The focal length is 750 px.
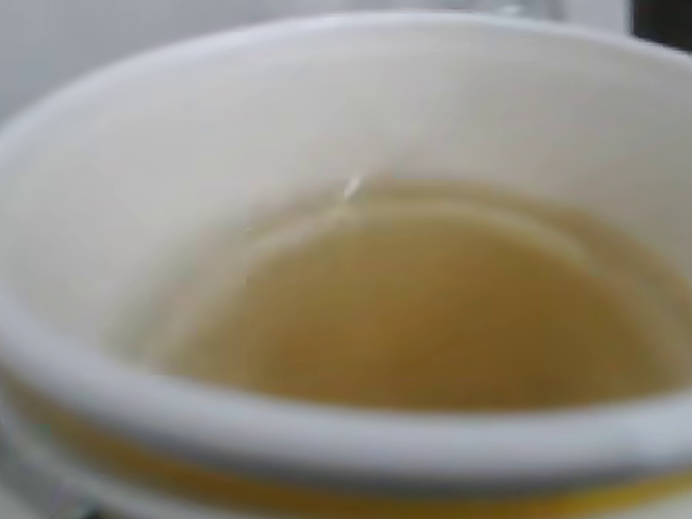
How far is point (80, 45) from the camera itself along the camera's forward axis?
1.117 ft

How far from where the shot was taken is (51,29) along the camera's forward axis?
1.086 feet

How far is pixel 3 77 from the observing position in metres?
0.33

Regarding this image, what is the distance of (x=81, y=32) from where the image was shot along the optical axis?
1.110 feet

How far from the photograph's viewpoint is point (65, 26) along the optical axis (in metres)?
0.33

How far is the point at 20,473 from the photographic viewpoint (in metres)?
0.26

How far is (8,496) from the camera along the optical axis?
25.0 cm

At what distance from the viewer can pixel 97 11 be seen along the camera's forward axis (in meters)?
0.34
